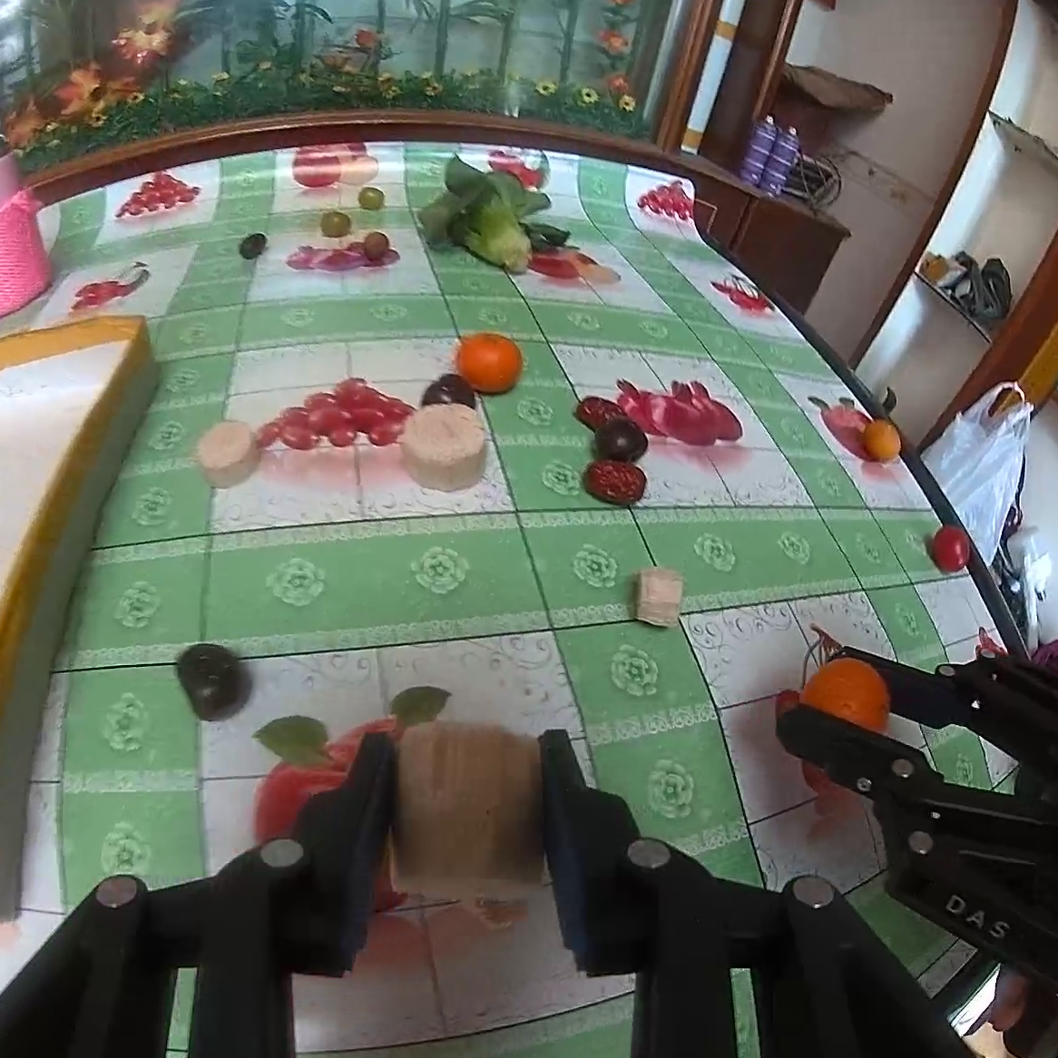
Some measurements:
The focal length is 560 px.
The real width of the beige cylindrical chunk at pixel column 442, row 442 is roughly 1.4 in.
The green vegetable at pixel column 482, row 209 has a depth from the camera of 14.1 in.
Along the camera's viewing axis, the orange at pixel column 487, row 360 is 10.5 in out.
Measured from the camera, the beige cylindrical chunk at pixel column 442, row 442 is 8.9 in away.
